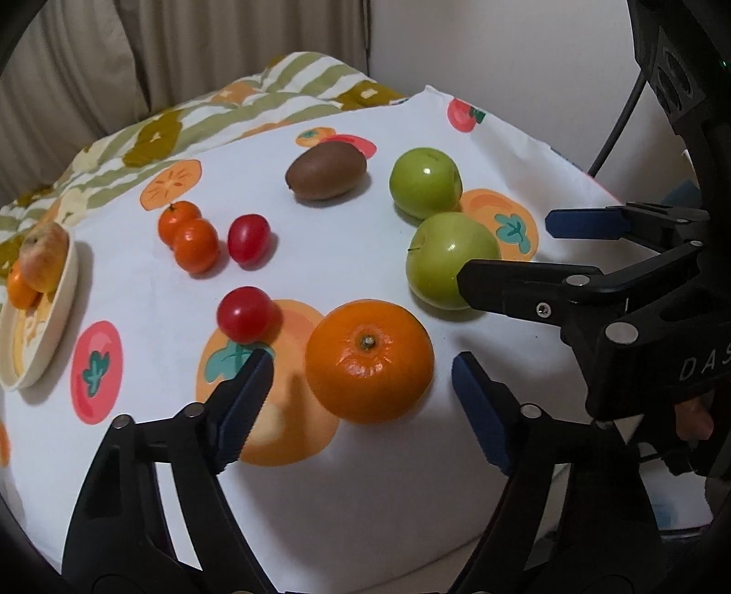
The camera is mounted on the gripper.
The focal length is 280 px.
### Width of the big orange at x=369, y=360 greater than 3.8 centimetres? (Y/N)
Y

